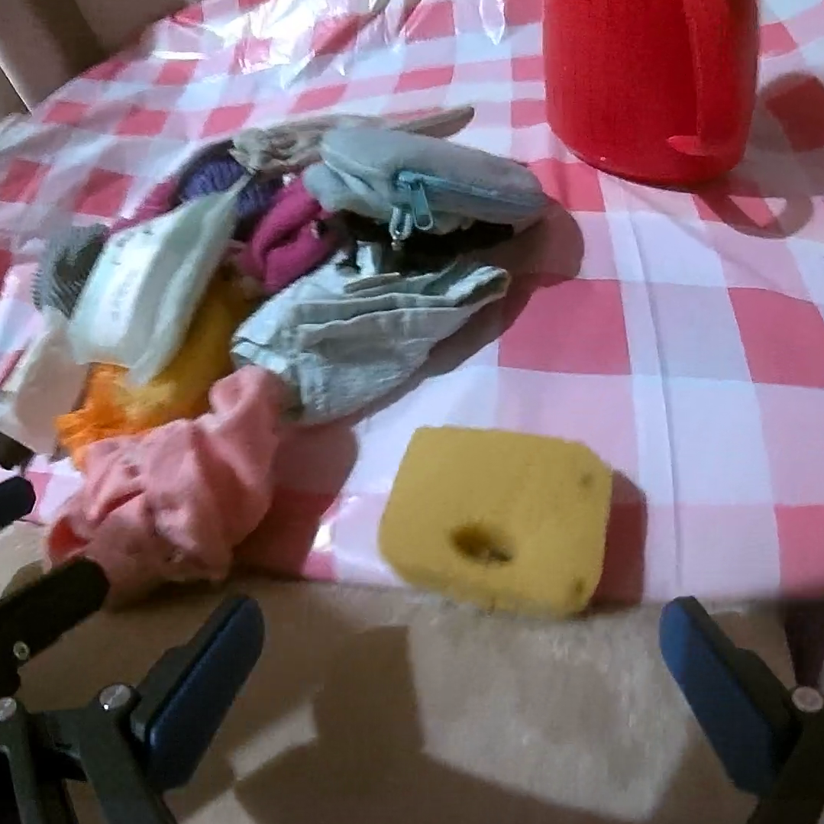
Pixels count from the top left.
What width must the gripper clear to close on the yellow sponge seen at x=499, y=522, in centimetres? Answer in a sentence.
To grasp the yellow sponge seen at x=499, y=522, the gripper must open about 6.7 cm.
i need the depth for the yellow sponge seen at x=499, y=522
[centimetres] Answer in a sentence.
The range from the camera to the yellow sponge seen at x=499, y=522 is 13.5 cm.
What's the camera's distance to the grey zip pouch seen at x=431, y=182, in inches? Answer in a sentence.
The grey zip pouch seen at x=431, y=182 is at a depth of 5.9 in.
